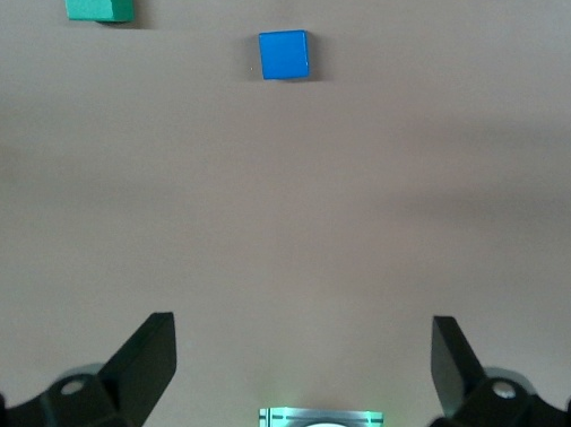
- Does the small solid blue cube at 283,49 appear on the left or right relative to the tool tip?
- Left.
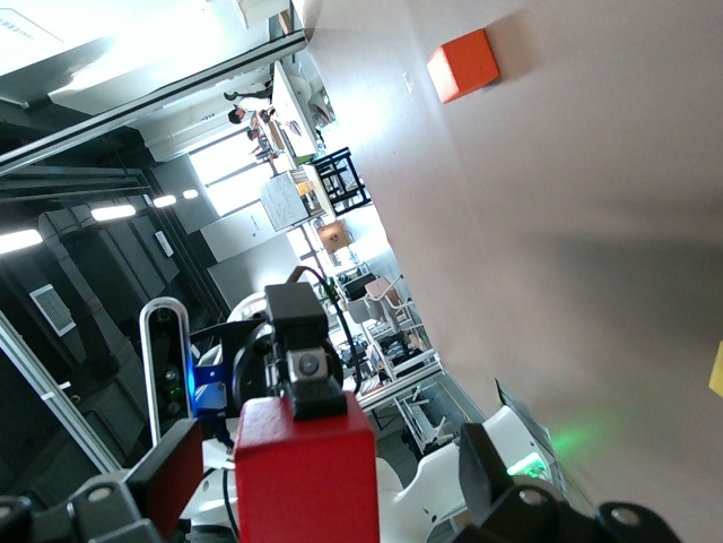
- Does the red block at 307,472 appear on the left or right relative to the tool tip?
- Left.
